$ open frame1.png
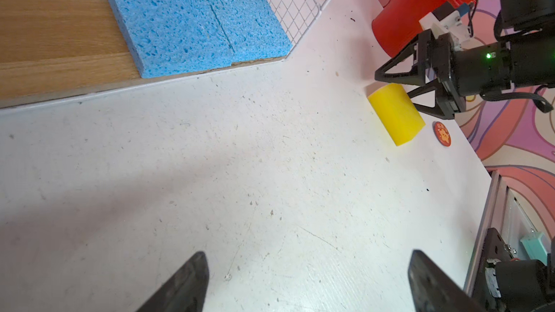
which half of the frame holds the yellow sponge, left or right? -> Right
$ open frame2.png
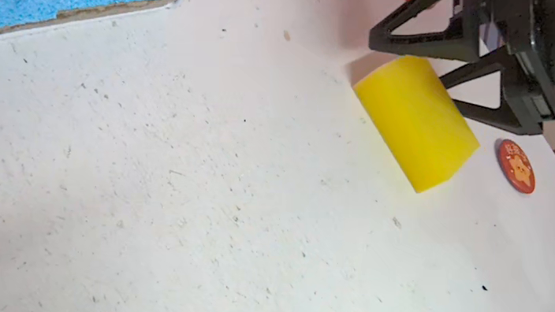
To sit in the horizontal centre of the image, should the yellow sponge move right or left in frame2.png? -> Left
